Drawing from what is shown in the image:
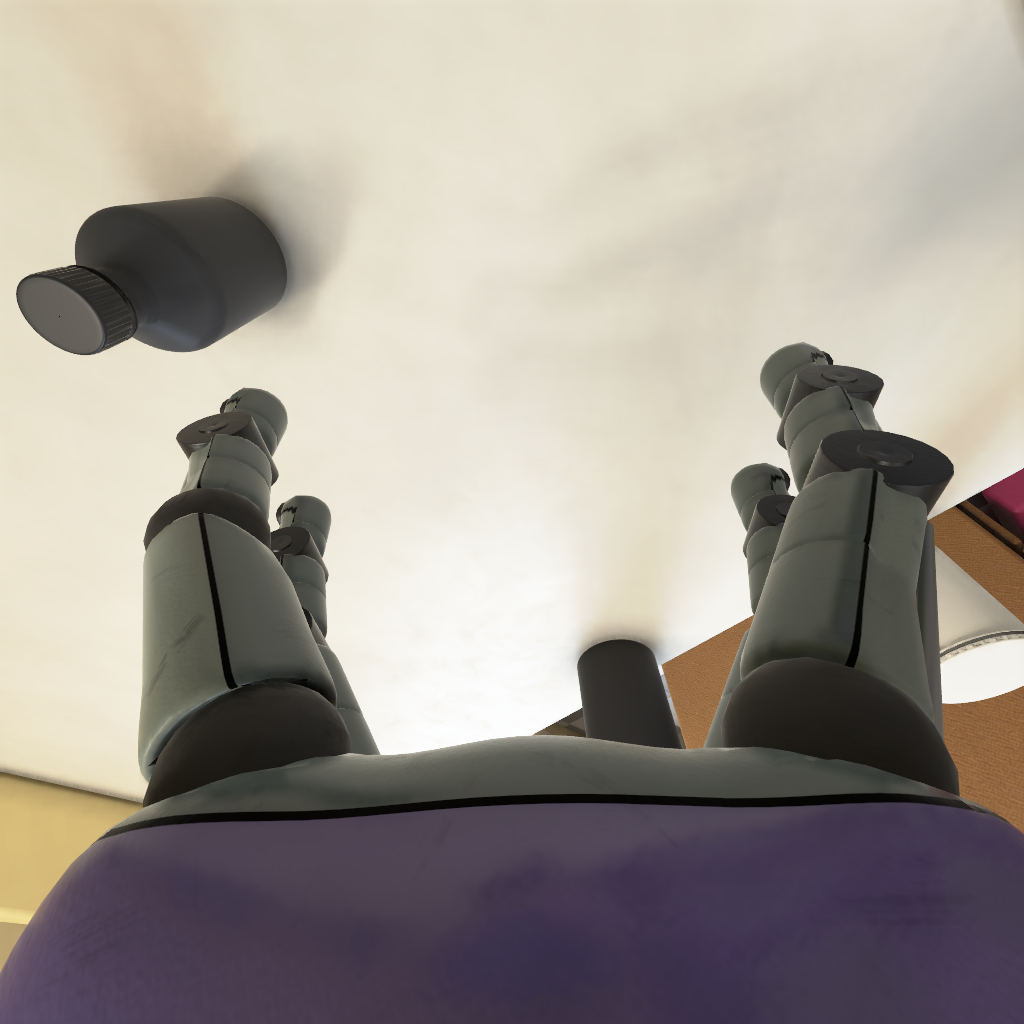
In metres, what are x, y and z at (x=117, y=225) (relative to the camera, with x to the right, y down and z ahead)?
(-0.160, -0.116, 0.179)

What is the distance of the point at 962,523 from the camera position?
1264 mm

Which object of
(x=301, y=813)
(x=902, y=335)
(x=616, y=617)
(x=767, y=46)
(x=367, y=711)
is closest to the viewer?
(x=301, y=813)

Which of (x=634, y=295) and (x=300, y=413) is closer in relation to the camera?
(x=634, y=295)

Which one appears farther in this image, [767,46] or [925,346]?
[925,346]

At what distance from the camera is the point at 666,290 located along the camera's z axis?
10.74 inches

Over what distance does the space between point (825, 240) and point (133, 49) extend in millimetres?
369

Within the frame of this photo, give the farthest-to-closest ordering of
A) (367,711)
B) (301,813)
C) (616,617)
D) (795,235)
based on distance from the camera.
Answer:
(367,711) > (616,617) > (795,235) > (301,813)

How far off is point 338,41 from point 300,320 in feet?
0.444

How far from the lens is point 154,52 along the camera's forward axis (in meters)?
0.209

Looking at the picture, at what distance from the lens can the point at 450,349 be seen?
29.4cm

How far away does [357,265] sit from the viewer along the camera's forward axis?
0.264 m

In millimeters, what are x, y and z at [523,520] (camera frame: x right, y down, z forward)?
(10, 7, 386)

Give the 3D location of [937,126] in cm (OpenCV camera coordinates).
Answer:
(21.8, -19.8, 22.6)

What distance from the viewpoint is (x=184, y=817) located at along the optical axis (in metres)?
0.034

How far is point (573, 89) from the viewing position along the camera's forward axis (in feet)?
0.712

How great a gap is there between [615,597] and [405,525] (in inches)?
8.70

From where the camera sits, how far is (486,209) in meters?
0.247

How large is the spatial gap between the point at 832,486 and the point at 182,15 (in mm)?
328

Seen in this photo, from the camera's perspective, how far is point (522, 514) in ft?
1.252

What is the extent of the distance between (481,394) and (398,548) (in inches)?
6.70

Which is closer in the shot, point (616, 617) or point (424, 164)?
point (424, 164)

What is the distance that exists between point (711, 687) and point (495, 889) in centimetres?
182.4
